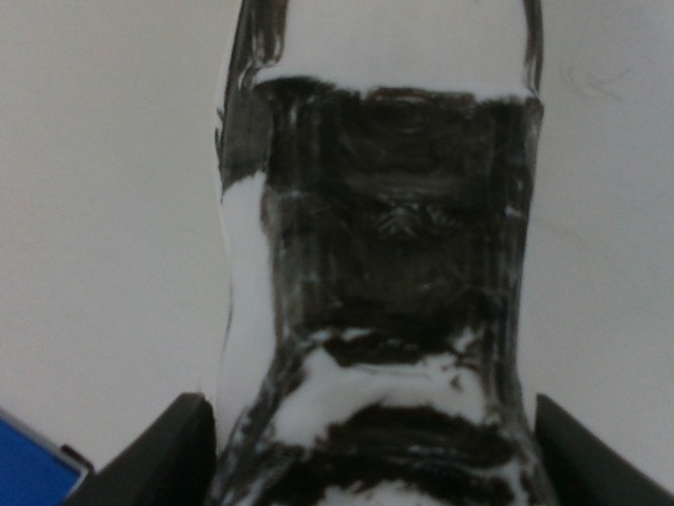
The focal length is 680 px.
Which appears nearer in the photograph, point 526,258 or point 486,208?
point 486,208

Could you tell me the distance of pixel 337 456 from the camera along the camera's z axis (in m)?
0.074

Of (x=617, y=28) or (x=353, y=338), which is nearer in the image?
(x=353, y=338)

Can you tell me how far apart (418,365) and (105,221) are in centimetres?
8.0

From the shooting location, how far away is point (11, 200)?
13.1cm

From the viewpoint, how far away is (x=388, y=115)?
0.282 feet

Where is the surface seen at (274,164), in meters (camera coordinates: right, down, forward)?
(-0.008, -0.011, 0.086)

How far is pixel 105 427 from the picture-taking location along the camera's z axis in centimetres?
13.5

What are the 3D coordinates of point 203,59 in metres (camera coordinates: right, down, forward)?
(-0.026, -0.037, 0.132)

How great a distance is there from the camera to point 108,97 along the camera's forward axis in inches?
5.16

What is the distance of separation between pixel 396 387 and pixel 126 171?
0.080 meters

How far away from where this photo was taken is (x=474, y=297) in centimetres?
8.2

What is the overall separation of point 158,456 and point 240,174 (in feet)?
0.129

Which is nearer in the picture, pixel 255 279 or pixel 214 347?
pixel 255 279

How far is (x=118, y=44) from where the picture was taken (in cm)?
13.1

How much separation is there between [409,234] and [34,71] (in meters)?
0.088

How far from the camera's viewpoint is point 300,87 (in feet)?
0.283

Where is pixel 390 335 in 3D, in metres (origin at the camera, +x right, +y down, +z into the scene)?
(0.006, 0.009, 0.078)

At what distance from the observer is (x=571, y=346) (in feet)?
0.471

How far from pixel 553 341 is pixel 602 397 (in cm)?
1.6
